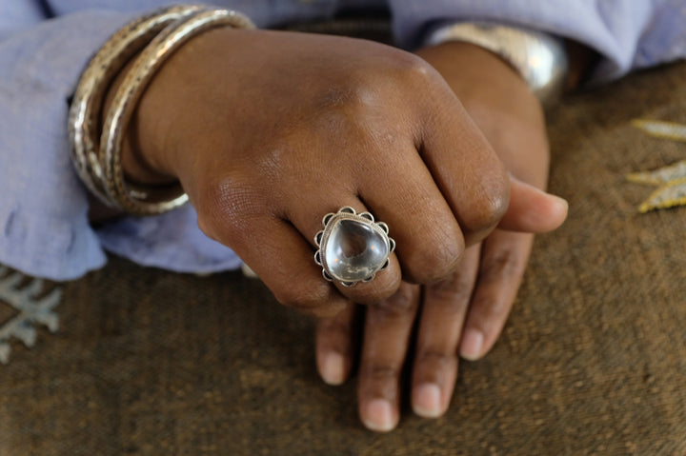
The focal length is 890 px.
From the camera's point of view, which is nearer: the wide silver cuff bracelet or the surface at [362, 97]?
The surface at [362, 97]
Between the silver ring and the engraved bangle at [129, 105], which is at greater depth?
The engraved bangle
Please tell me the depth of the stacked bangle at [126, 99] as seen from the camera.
Roughly 27.1 cm
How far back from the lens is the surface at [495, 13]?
Roughly 33.3 cm
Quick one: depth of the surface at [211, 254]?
Roughly 32.3 cm
